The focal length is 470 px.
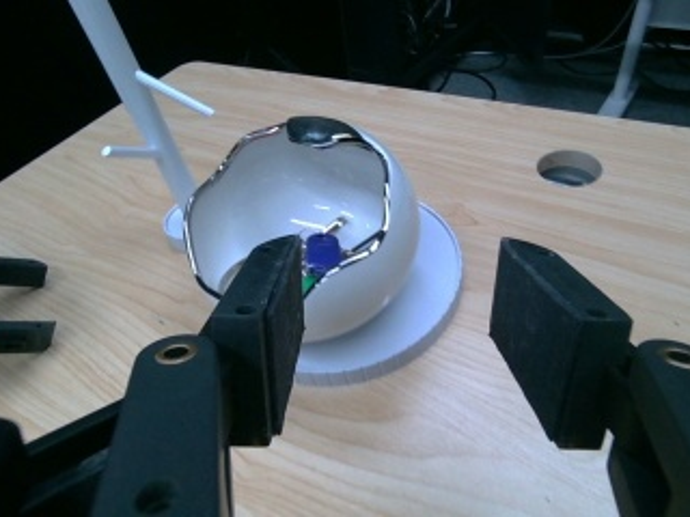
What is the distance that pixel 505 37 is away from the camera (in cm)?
166.3

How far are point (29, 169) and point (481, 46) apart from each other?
1.845m

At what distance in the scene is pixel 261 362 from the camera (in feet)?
0.249

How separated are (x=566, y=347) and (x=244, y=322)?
5.2 centimetres

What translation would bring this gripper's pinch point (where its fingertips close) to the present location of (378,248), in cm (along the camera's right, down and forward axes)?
(0.4, -1.1, 11.6)

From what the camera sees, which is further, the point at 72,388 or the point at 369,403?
the point at 72,388

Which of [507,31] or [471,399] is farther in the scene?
[507,31]

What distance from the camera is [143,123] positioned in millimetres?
327

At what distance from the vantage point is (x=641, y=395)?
6.4 cm

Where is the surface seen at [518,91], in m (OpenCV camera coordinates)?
(0.625, -0.600, 1.656)

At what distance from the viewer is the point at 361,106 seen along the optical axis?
0.501m

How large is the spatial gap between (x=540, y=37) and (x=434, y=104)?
1178 mm

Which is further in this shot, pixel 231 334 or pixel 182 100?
pixel 182 100

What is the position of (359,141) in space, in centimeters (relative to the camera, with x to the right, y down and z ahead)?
(0.8, -6.3, 25.0)

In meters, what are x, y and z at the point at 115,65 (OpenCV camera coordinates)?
(-0.144, -0.122, 0.299)

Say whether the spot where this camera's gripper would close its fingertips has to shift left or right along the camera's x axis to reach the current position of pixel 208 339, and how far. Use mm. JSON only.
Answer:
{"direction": "left", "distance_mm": 34}

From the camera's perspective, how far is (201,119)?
54.5 cm

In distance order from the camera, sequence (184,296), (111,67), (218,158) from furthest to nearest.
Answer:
1. (218,158)
2. (184,296)
3. (111,67)

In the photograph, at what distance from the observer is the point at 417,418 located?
256 mm

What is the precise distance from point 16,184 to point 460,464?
0.538 metres

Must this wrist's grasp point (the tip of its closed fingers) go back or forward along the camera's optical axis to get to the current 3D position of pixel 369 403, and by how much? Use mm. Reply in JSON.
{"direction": "forward", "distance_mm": 156}

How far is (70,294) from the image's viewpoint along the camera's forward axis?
381 mm

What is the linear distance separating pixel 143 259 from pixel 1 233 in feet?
0.581

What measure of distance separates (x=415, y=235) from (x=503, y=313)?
0.153 m

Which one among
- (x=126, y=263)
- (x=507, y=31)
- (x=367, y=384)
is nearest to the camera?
(x=367, y=384)

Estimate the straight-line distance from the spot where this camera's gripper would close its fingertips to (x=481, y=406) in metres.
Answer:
0.172

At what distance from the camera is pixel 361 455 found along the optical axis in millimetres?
249
